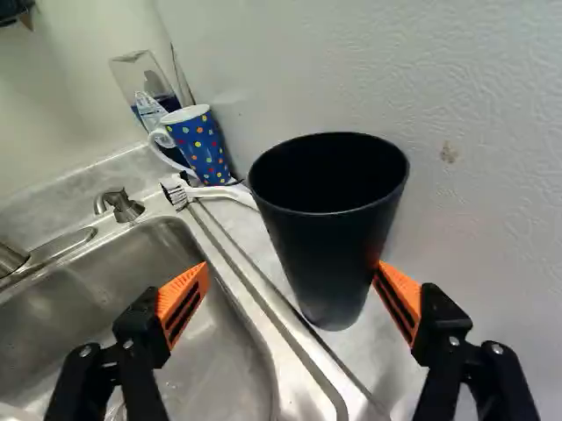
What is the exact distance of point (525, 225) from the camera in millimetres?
111

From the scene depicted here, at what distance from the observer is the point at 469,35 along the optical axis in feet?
0.298

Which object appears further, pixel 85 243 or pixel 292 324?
pixel 85 243

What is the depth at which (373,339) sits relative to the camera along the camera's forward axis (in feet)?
0.649

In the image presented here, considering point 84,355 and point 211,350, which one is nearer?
point 84,355

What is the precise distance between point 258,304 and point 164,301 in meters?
0.131

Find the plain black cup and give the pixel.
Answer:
(320, 255)

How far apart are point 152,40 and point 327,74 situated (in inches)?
17.61

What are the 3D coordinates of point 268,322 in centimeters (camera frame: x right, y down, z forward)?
(-2.3, 11.1, 22.5)

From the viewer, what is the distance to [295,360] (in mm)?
195

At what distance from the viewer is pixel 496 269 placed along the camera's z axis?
135 millimetres

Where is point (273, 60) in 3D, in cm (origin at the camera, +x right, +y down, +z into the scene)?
(-1.5, -15.0, 19.7)

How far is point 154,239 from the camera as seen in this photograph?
411mm

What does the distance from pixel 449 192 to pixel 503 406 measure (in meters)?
0.109

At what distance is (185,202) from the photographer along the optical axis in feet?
1.315

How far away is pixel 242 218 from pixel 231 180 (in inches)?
5.46

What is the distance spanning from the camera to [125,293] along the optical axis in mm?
417
